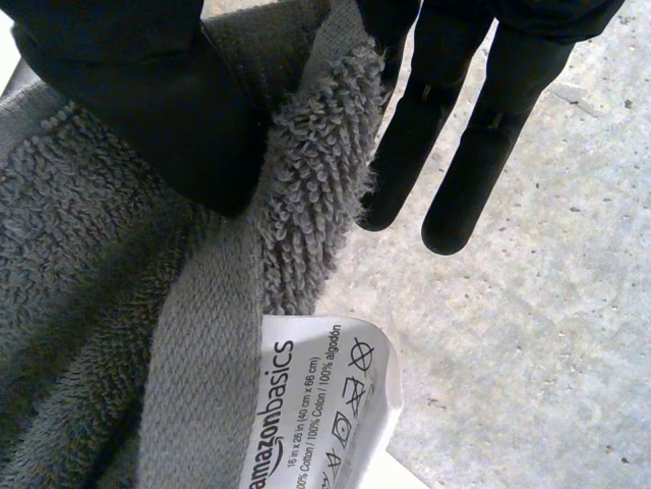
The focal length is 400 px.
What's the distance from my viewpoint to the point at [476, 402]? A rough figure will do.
58 centimeters
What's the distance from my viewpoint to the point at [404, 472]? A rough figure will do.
59 centimeters
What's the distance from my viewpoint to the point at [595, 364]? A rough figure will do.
54 centimeters
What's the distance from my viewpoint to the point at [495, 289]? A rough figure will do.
57 centimeters
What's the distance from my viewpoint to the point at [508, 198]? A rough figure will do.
57 centimeters
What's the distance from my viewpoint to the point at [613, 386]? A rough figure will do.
53 centimeters
